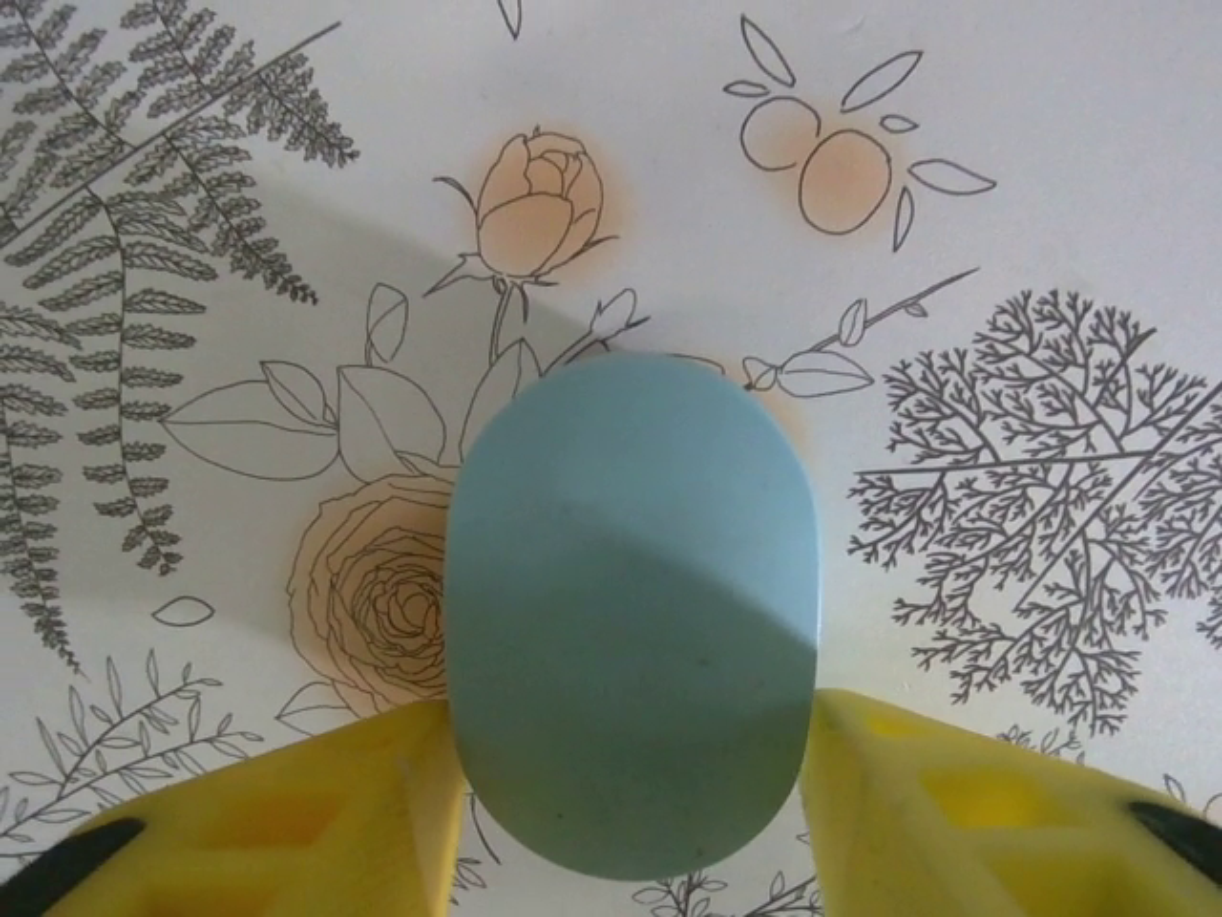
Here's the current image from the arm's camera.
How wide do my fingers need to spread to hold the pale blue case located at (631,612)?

My estimate is 1.5 inches.

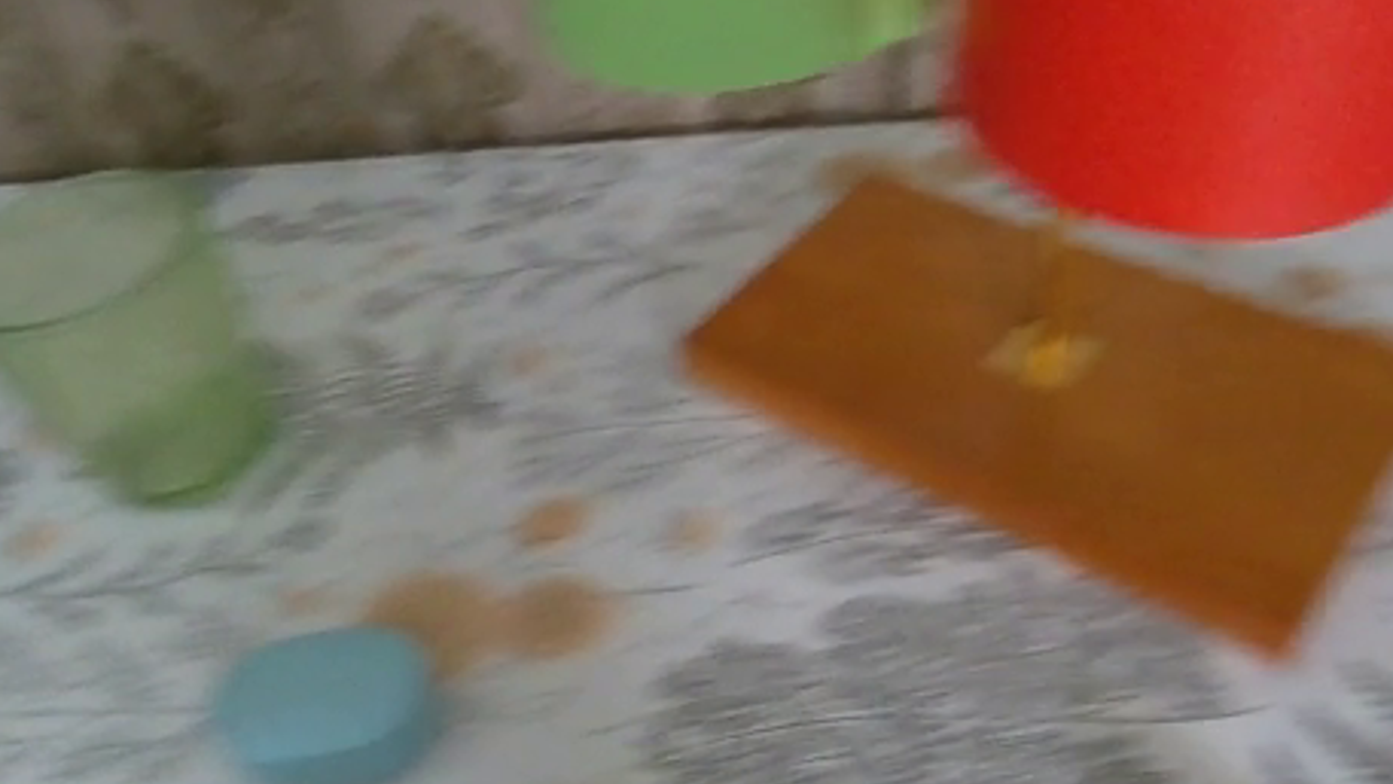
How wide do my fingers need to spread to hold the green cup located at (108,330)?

My estimate is 3.0 inches.

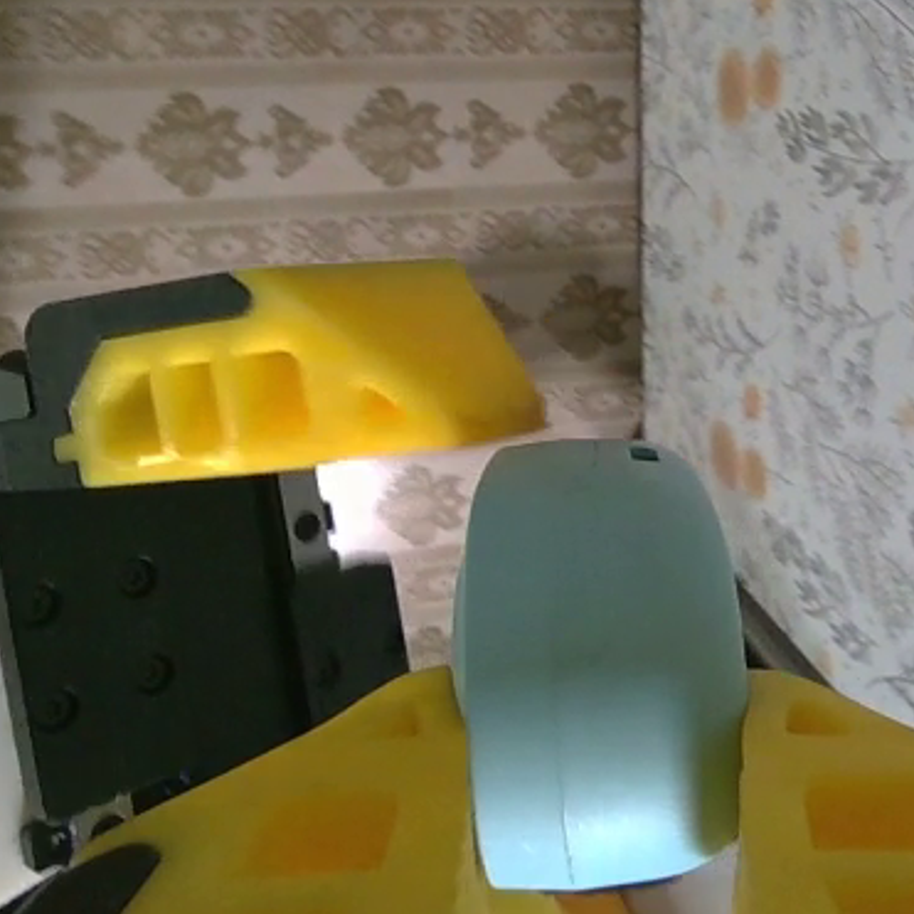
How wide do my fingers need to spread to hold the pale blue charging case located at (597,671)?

My estimate is 1.0 inches.

